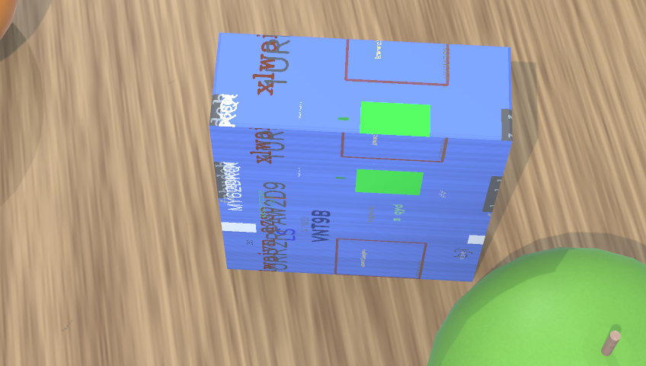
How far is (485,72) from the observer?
1.087 ft

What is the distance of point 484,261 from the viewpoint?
1.325 ft

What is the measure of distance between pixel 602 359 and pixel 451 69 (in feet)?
0.269

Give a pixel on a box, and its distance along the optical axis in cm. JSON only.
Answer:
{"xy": [358, 153], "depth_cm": 33.2}

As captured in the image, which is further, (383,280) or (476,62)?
(383,280)

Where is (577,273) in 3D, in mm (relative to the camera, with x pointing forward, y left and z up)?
(326, -64, -23)

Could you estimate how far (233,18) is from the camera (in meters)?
0.446

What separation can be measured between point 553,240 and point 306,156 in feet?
0.356

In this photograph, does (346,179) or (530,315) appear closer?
(530,315)

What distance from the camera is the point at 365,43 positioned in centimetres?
33.5

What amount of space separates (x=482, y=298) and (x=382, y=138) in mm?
49

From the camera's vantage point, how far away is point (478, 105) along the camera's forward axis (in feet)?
1.072

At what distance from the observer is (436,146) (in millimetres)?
327

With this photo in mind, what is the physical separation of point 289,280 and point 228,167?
0.068 meters

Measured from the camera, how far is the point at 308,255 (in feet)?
1.275

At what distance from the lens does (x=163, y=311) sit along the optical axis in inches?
15.54

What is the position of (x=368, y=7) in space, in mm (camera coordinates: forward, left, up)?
(449, -16, 61)

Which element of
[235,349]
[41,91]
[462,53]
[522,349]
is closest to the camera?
[522,349]
